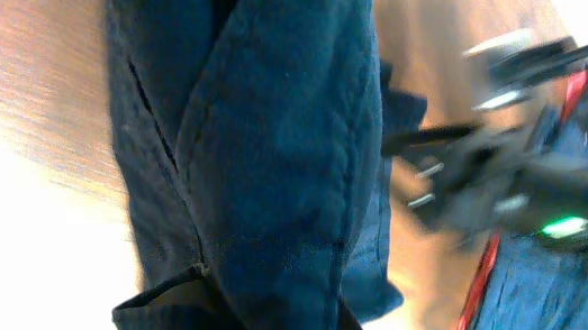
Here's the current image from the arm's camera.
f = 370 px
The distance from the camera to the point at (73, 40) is 9.6 inches.
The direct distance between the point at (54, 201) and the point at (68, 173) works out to 0.8 inches.
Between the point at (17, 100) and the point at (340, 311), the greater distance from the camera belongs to the point at (17, 100).
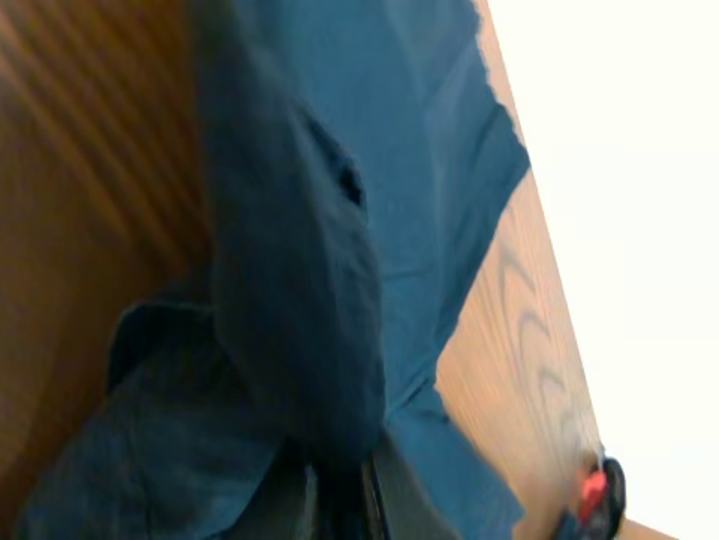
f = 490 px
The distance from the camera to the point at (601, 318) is 24.6 inches.
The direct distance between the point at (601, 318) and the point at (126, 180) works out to 23.3 inches.
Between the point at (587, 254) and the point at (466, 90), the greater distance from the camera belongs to the point at (587, 254).
